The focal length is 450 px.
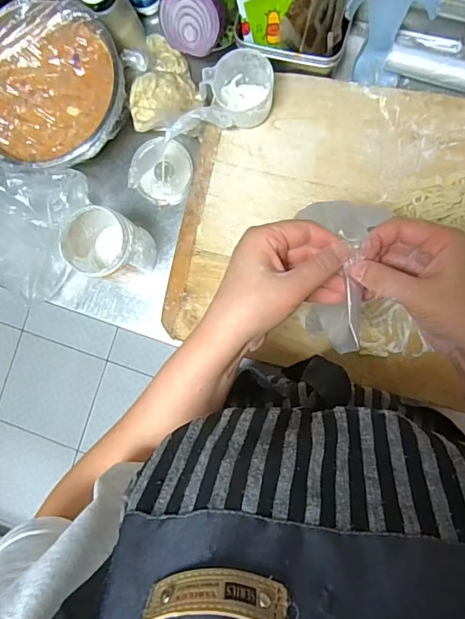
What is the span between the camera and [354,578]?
0.614 ft

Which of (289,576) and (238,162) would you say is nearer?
(289,576)

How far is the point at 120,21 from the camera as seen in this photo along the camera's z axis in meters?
0.608

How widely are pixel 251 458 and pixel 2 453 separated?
5.053 ft

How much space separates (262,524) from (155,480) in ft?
0.208

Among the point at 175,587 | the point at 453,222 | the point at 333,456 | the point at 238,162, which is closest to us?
the point at 175,587

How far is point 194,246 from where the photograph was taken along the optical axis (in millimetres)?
595

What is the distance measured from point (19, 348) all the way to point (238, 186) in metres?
1.189

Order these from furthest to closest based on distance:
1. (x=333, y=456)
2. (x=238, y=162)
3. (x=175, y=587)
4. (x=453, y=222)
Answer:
(x=238, y=162) > (x=453, y=222) > (x=333, y=456) > (x=175, y=587)

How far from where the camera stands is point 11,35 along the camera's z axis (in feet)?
1.941

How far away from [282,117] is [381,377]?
349 millimetres

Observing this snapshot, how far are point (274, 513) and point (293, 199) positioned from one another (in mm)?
443

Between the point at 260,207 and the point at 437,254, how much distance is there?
0.289 m

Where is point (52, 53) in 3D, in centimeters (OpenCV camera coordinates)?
(-22.5, -32.0, 58.0)

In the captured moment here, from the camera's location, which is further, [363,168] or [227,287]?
[363,168]

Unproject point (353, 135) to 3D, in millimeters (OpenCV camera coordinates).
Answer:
(150, -215, 574)

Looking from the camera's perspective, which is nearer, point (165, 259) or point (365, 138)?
point (365, 138)

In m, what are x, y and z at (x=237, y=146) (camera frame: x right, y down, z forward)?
(0.006, -0.209, 0.591)

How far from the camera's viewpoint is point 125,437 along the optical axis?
34.4 cm

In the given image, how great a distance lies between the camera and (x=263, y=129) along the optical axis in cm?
58.8

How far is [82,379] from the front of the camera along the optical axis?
1450 millimetres

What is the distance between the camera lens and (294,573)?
0.187 meters

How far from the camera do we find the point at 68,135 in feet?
1.959
